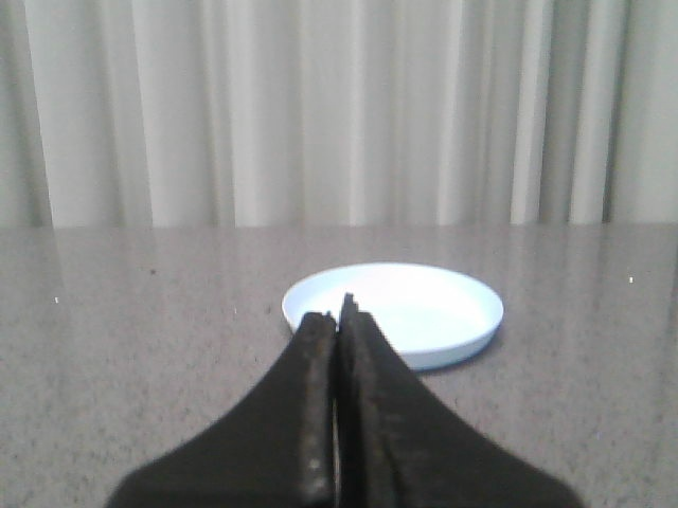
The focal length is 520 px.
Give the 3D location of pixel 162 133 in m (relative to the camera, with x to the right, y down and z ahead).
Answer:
(-0.255, -0.139, 0.749)

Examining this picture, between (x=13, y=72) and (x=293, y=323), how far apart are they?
2.016 ft

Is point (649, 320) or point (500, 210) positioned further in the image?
point (500, 210)

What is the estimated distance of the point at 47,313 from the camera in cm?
48.1

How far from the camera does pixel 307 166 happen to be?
2.536 feet

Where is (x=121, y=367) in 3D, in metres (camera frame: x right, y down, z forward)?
(-0.159, 0.100, 0.380)

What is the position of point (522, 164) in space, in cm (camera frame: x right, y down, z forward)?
(26.5, -9.5, 75.5)

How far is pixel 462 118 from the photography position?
73.6cm

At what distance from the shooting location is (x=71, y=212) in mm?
786

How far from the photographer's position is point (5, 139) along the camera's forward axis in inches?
29.91

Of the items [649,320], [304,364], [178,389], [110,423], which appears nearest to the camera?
[304,364]

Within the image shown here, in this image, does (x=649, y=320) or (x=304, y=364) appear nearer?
(x=304, y=364)

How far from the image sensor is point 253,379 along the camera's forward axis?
361 millimetres

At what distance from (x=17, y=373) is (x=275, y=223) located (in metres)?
0.444

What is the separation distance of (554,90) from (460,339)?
482 mm

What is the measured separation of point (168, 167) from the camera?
0.764m

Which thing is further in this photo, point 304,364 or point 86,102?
point 86,102

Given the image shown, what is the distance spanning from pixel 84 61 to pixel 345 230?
438 mm

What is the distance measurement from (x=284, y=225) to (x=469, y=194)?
0.925ft

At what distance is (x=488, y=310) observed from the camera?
1.425 feet

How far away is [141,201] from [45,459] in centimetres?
55.1

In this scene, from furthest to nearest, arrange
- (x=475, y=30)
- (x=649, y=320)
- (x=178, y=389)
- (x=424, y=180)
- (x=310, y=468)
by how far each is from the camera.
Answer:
(x=424, y=180), (x=475, y=30), (x=649, y=320), (x=178, y=389), (x=310, y=468)

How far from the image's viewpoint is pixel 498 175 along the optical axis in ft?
2.522
